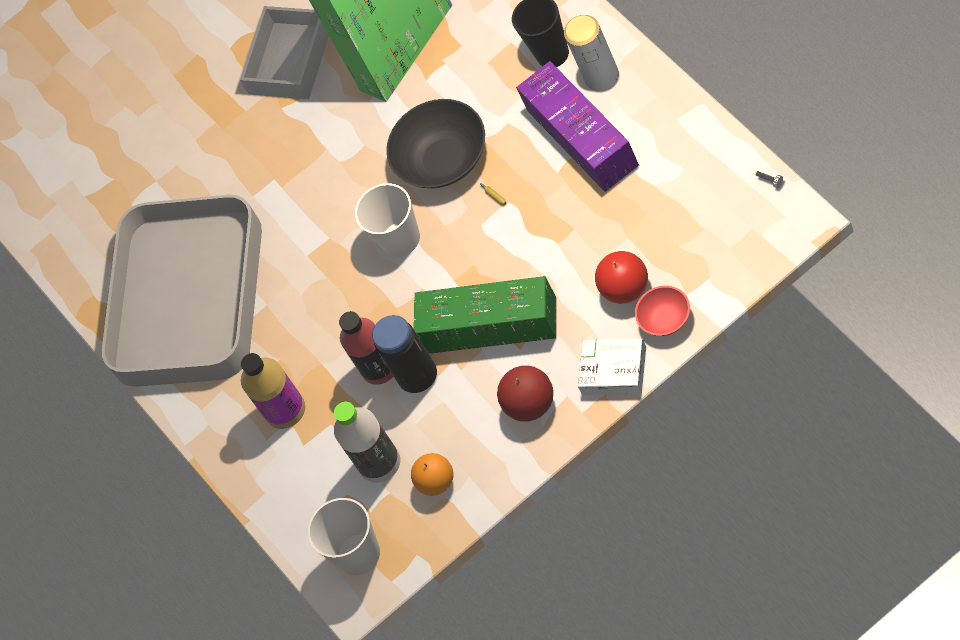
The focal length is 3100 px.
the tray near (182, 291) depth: 4.64 meters
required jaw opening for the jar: 0.06 meters
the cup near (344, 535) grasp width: 0.11 meters
